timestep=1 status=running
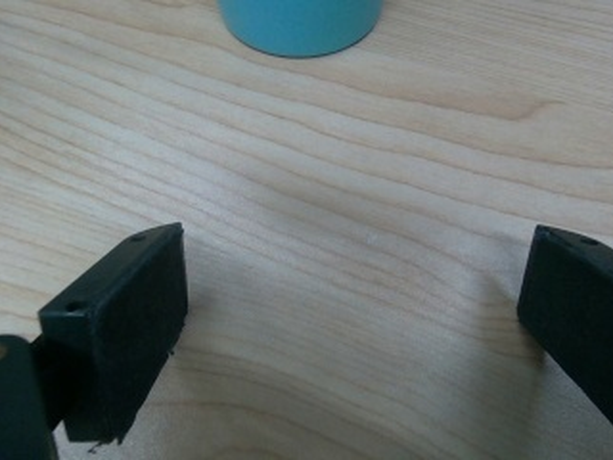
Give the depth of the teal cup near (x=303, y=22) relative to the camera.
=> About 12.9 cm.
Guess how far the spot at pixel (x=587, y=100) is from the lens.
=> 13.2 cm.
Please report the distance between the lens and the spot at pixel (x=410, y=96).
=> I'd say 13.4 cm.
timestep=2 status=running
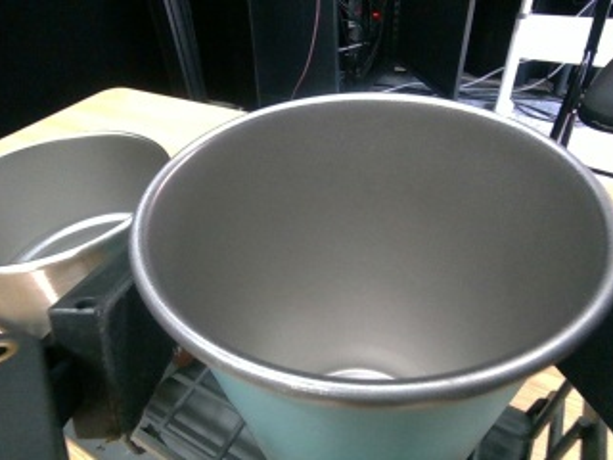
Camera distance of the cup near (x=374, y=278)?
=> Approximately 13.0 cm.
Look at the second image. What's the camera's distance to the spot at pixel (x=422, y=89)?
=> Maybe 183.0 cm.
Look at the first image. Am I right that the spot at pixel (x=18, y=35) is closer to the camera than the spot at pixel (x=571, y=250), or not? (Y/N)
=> N.
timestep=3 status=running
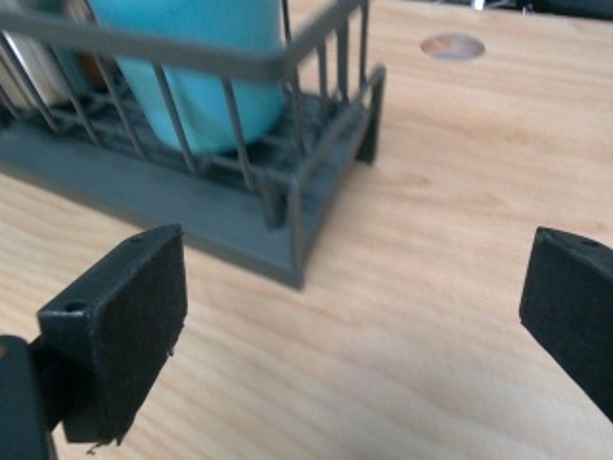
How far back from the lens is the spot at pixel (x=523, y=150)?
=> It's roughly 23.6 cm from the lens.
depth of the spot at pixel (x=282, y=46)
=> Around 11.1 cm.
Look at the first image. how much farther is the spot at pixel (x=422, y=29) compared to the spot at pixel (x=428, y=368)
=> By about 5.3 cm.
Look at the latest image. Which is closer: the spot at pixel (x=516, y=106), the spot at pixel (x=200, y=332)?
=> Should be the spot at pixel (x=200, y=332).
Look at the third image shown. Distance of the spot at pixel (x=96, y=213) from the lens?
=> Approximately 22.2 cm.
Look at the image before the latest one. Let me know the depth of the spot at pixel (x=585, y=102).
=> The depth is 83.3 cm.
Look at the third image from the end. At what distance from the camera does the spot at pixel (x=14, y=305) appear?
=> The depth is 10.5 cm.
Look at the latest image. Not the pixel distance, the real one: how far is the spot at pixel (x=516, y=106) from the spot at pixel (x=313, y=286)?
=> roughly 18.8 cm
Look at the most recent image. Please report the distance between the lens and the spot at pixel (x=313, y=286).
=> Maybe 18.2 cm.
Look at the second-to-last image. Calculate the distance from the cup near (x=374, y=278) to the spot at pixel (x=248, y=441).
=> approx 9.7 cm
